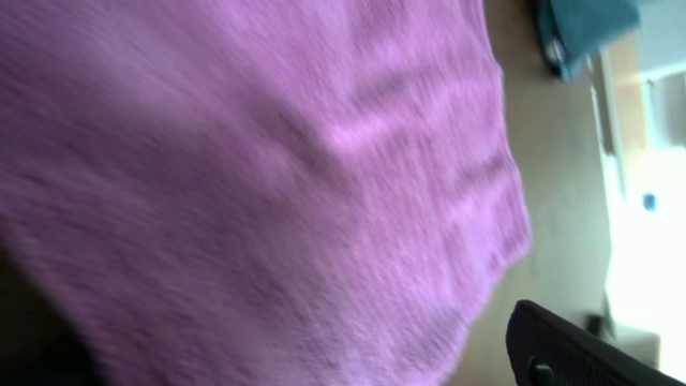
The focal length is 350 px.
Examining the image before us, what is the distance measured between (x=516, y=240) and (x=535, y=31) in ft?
0.89

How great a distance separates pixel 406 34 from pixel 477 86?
0.10m

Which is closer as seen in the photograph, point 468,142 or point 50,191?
point 50,191

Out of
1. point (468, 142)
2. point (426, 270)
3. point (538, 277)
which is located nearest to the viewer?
point (426, 270)

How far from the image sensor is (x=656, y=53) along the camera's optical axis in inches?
111.42

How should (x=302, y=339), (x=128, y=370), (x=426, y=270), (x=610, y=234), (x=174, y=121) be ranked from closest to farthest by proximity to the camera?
(x=128, y=370) < (x=174, y=121) < (x=302, y=339) < (x=426, y=270) < (x=610, y=234)

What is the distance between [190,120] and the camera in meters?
0.10

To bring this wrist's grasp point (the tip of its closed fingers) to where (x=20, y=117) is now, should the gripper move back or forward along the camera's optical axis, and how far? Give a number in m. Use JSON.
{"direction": "back", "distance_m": 0.019}

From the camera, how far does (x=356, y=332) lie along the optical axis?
0.479ft

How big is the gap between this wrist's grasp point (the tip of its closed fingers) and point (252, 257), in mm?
39

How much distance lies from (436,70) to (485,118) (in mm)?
77

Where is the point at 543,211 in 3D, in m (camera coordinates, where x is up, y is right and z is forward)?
(-0.020, 0.216, 0.376)

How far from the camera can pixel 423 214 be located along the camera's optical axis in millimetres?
194

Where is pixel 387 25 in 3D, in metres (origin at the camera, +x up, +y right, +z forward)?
(0.087, 0.022, 0.178)

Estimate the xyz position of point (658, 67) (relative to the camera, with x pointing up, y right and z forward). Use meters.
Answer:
(1.061, 2.624, 2.889)

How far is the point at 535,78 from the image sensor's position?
1.295 feet

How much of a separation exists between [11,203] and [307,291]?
8.8 centimetres

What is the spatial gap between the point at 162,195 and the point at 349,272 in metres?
0.08

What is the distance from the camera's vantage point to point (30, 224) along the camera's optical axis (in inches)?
3.01

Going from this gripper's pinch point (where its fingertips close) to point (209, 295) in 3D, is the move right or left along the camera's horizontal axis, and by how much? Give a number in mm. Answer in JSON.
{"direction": "left", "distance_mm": 40}

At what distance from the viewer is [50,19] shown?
0.268 feet

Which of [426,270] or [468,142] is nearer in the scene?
[426,270]

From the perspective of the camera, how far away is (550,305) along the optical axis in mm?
371

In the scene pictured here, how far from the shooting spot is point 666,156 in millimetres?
2891

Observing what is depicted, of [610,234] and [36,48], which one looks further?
[610,234]

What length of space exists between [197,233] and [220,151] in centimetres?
2.6

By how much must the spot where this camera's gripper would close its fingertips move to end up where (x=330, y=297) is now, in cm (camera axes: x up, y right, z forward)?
(-0.8, -0.5, 4.3)
